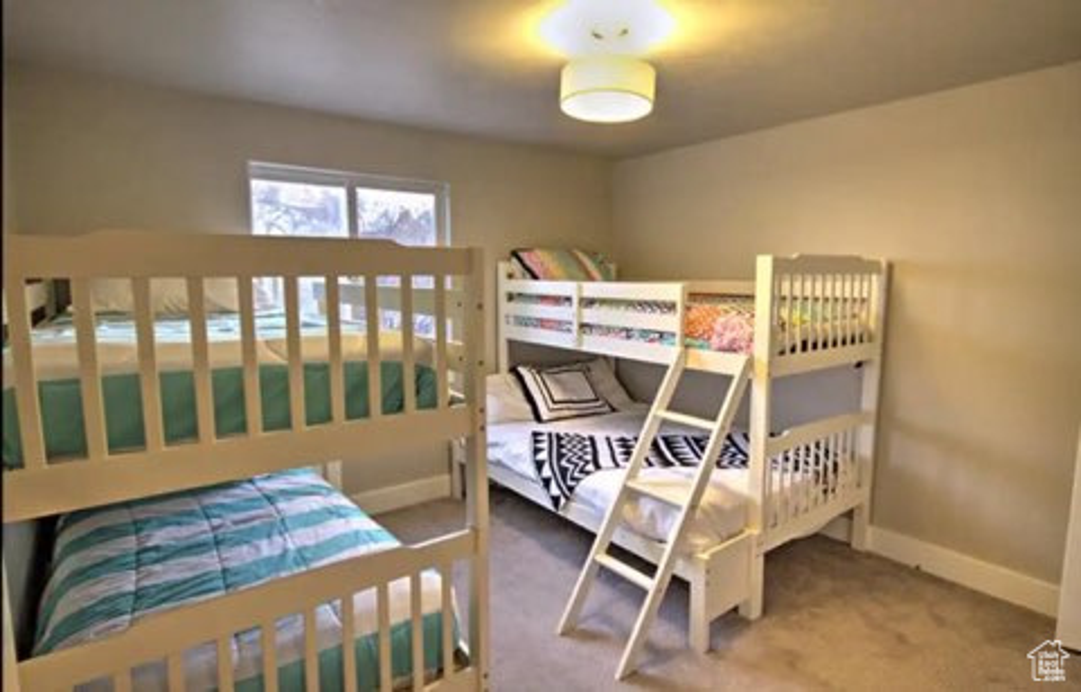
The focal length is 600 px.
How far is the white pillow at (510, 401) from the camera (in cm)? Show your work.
Edge pixels: (508, 371), (508, 423)
True size ≈ 31.0 cm
Apparent size = 423 − 371 = 52 px
Depth = focal length × true size / apparent size = 600 × 31.0 / 52 = 357.7 cm
